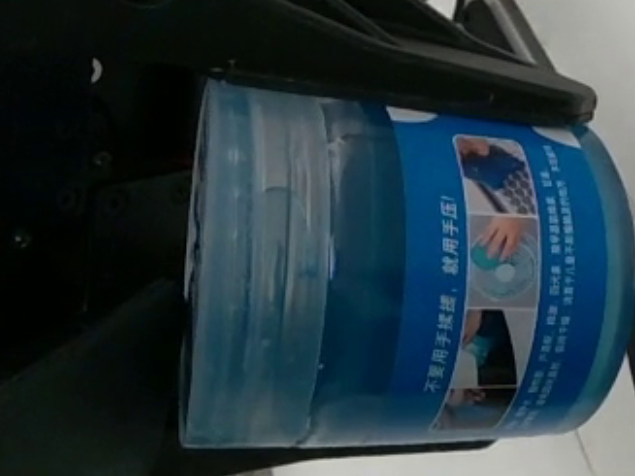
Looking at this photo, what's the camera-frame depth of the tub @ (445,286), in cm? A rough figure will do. 12 cm.
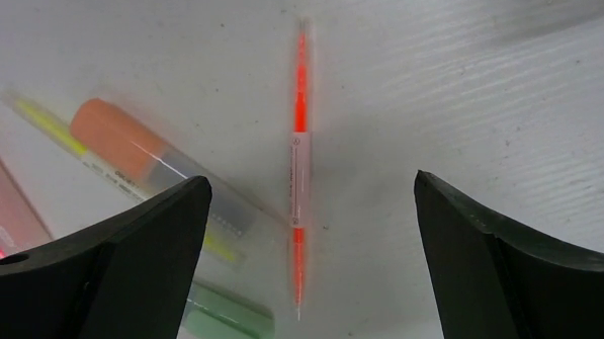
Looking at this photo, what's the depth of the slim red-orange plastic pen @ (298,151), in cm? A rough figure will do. 20 cm.
